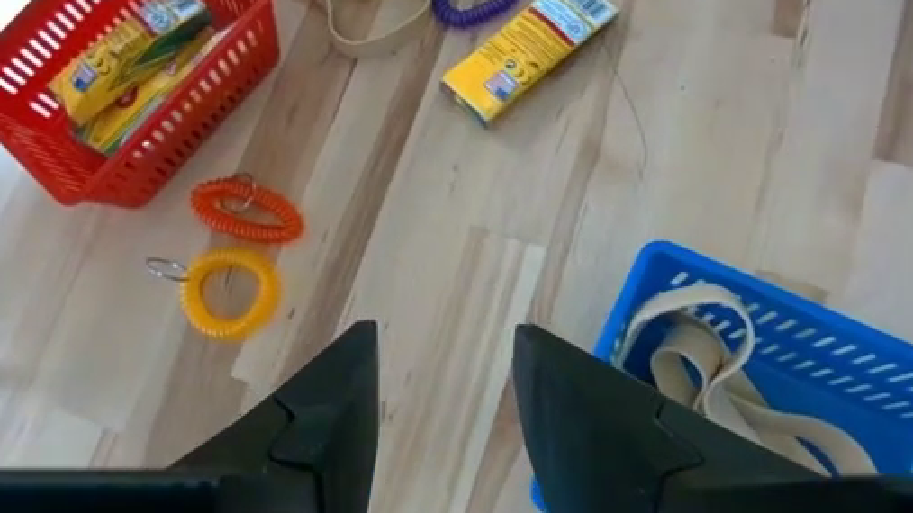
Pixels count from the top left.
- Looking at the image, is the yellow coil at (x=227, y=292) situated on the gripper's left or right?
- Left.
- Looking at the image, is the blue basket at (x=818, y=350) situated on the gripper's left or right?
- Right.
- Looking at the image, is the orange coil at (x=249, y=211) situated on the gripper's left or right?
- Left.
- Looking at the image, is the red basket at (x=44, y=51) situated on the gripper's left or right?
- Left.
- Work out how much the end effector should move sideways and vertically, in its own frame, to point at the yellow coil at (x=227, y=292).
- 9.8 cm left / 7.1 cm down.
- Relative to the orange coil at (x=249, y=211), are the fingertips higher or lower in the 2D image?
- Lower.
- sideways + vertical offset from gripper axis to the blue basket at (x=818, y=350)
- 15.9 cm right / 5.8 cm down.
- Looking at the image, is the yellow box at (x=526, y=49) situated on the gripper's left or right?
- Right.
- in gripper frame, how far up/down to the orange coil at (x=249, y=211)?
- 3.2 cm down.
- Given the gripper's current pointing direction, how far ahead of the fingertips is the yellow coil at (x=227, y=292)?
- 19.1 cm.
